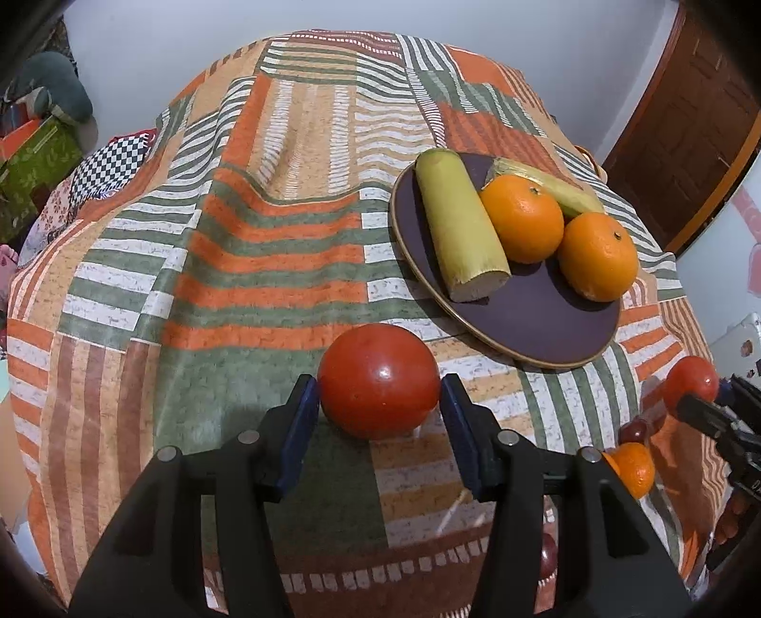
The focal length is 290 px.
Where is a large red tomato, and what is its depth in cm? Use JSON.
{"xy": [376, 376], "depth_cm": 9.8}
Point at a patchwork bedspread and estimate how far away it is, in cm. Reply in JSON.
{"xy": [175, 314], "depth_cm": 11.9}
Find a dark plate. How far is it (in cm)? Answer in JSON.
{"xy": [535, 318], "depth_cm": 16.4}
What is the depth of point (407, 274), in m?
0.16
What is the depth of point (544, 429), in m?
0.13
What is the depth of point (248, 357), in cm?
12.9
